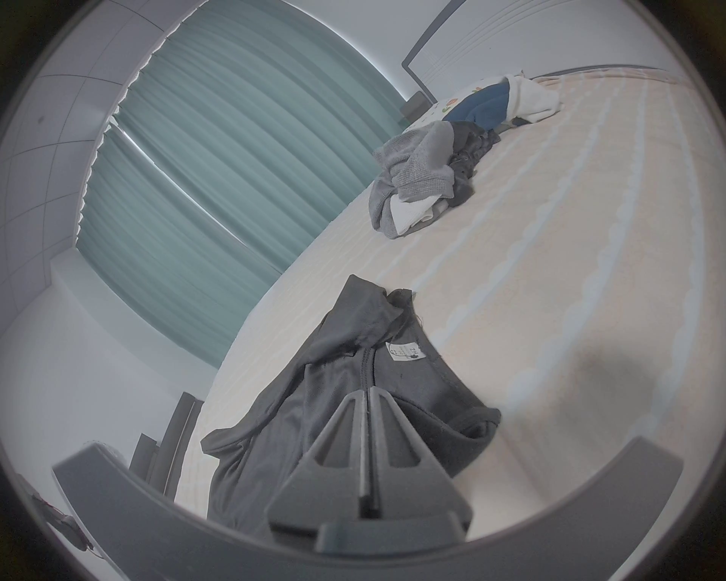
* **depth diff the spot at (x=233, y=329) - the spot at (x=346, y=255):** 130.2cm
* **depth reading for the spot at (x=345, y=325):** 19.7cm
* **distance from camera to the spot at (x=301, y=128):** 110.3cm
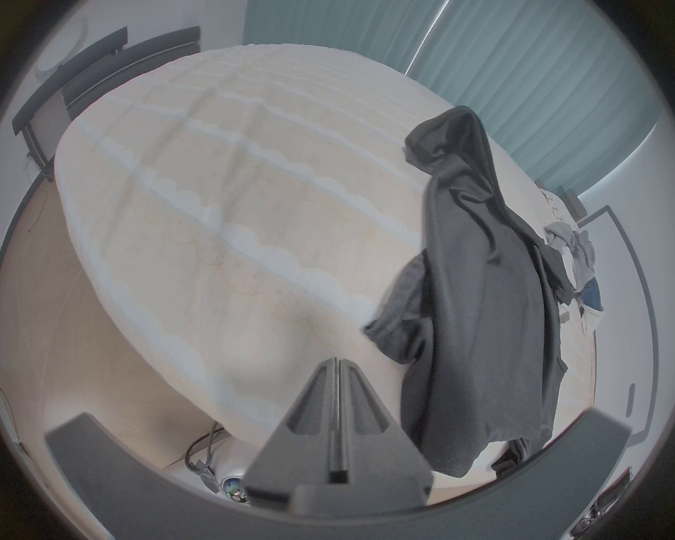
* **depth diff the spot at (x=355, y=180) - the spot at (x=369, y=259):** 2.8cm
* **depth reading for the spot at (x=444, y=128):** 15.0cm
* **distance from camera to the spot at (x=436, y=301):** 10.7cm
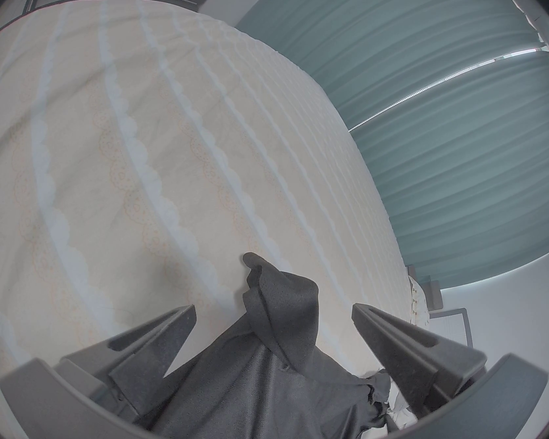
* **depth diff the spot at (x=309, y=197) - the spot at (x=218, y=148):** 10.4cm
* **depth reading for the spot at (x=171, y=203):** 12.4cm
* **distance from camera to the spot at (x=356, y=236):** 39.2cm
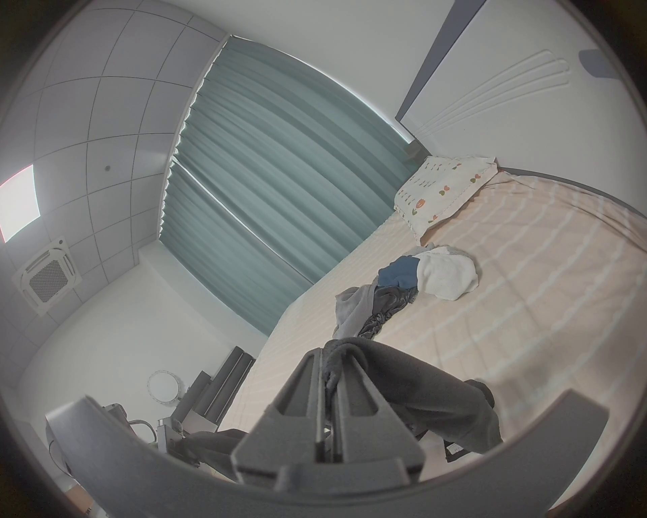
* **depth diff the spot at (x=241, y=243) - the spot at (x=466, y=169):** 155.2cm
* **depth reading for the spot at (x=198, y=334):** 226.6cm
* **distance from camera to the spot at (x=378, y=298):** 51.1cm
